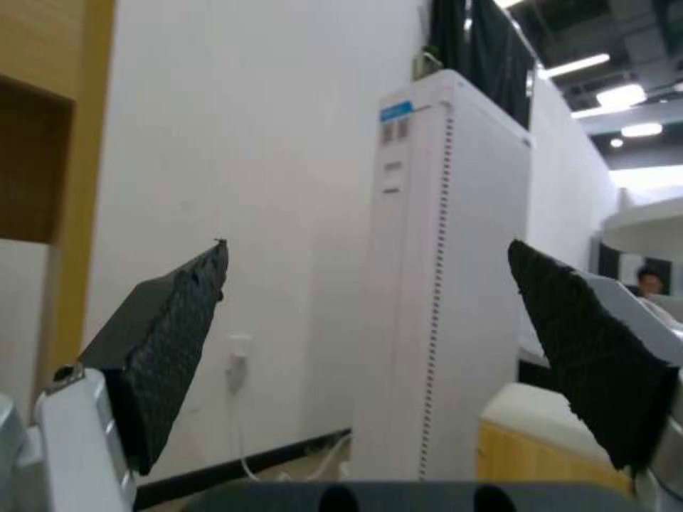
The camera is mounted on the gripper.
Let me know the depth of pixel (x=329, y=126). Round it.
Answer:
143 cm
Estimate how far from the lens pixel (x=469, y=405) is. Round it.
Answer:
104 cm
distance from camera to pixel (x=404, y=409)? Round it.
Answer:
96 cm
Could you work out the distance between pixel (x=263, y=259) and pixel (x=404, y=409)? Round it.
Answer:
62 cm
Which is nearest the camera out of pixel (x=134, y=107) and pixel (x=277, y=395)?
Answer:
Pixel (x=134, y=107)
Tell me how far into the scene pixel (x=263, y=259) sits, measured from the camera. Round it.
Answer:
125 cm
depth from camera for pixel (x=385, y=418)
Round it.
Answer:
101 cm
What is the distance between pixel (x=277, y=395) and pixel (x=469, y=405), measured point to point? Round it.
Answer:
68 cm
